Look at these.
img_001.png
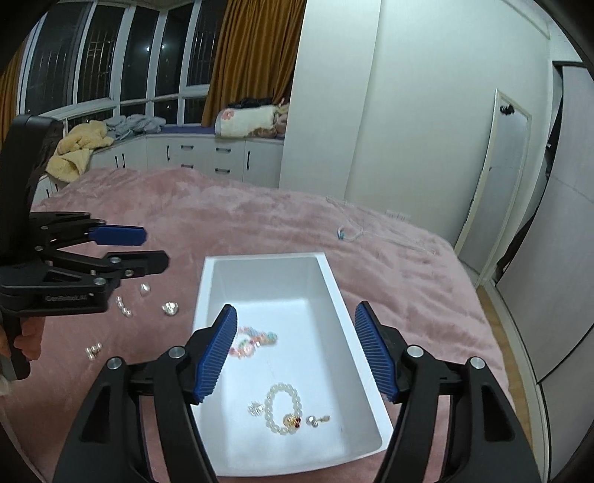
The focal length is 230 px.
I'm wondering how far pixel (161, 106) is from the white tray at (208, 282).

About 2.85 meters.

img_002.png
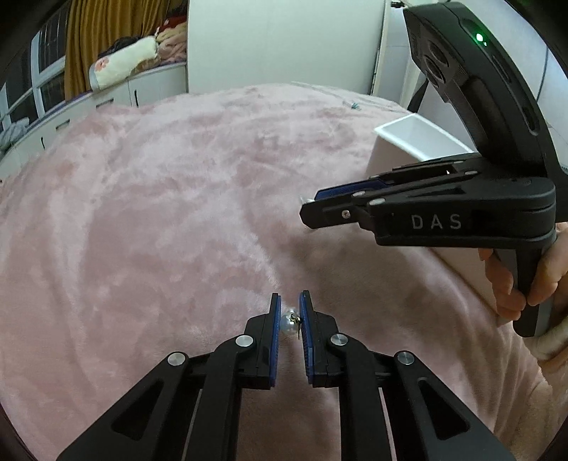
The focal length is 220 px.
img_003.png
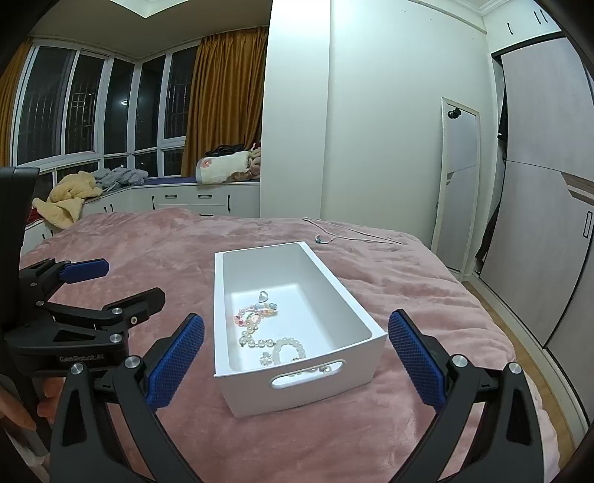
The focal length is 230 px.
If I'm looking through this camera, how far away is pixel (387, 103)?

About 1.16 meters.

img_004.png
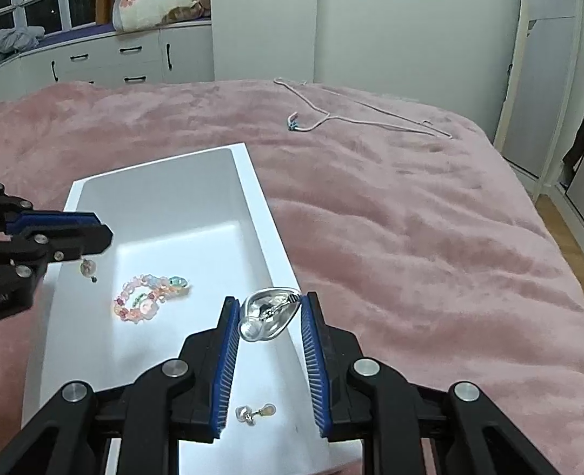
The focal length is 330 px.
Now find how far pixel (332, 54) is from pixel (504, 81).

About 0.76 meters.

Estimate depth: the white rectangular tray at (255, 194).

About 0.26 meters.

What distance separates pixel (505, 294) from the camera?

About 0.28 meters.

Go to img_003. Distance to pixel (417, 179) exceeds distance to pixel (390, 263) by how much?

About 0.75 meters.

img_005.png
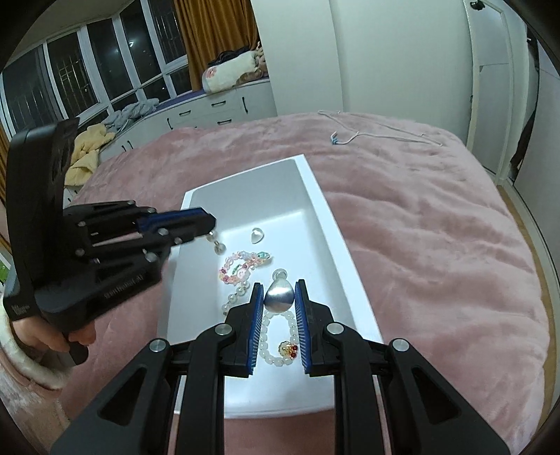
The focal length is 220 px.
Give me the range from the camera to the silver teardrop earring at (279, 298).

About 0.12 meters.

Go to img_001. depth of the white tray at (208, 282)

About 0.29 meters.

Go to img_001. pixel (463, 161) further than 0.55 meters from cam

Yes.

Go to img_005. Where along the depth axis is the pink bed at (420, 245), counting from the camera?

About 0.25 meters.

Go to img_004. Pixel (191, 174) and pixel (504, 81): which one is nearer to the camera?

Pixel (191, 174).

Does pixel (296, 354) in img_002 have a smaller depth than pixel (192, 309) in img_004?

Yes.

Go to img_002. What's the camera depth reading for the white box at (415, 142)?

About 0.29 meters.

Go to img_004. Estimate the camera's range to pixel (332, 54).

About 1.10 meters.

